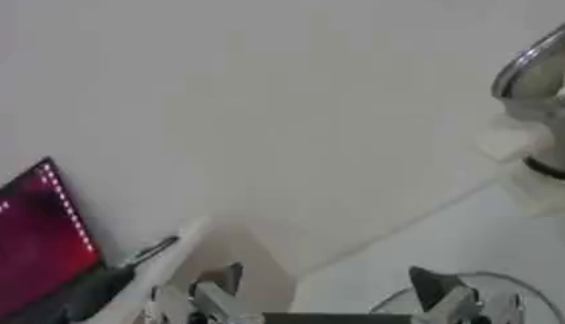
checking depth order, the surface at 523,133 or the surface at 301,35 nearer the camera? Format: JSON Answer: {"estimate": "surface at 523,133"}
